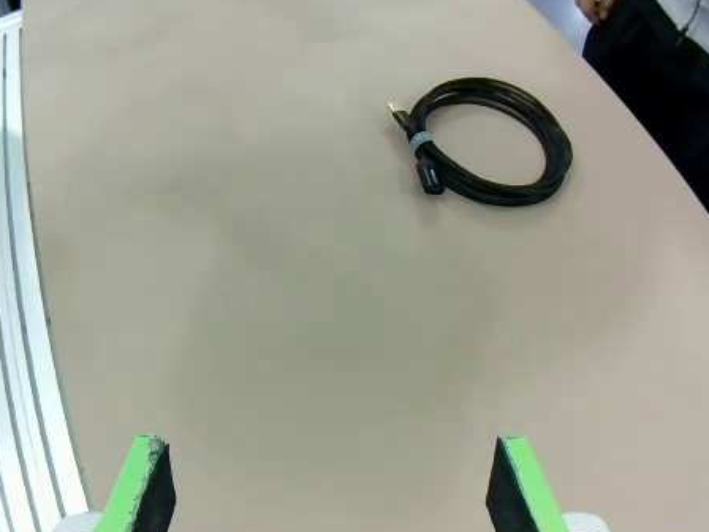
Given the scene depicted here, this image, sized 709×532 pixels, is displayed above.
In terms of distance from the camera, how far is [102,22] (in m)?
0.58

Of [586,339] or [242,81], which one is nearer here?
[586,339]

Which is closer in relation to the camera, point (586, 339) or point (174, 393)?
point (174, 393)

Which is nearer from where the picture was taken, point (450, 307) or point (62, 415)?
point (450, 307)

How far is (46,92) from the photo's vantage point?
51.7 cm

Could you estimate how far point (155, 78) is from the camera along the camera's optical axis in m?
0.53

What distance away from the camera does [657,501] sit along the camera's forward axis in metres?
0.36

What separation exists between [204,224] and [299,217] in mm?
76

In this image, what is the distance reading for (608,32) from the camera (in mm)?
782

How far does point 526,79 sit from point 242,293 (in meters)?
0.38

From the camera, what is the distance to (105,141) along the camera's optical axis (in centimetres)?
48.4

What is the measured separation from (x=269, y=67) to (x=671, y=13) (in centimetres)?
54.8

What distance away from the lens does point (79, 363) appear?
37.8 centimetres

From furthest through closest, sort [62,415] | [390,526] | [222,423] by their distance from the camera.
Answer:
[62,415], [222,423], [390,526]

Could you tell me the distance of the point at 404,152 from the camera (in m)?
0.50

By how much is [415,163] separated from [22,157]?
513 millimetres

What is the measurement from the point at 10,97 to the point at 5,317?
374 mm

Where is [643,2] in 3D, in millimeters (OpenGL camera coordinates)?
(416, 380, -686)

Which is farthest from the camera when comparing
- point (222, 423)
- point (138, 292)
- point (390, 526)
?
point (138, 292)

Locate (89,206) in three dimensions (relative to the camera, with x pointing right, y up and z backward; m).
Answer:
(-0.223, 0.053, -0.447)

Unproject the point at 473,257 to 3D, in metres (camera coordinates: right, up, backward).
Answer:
(0.095, 0.008, -0.449)

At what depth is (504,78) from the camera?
22.27 inches

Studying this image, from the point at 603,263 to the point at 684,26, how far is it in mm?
438
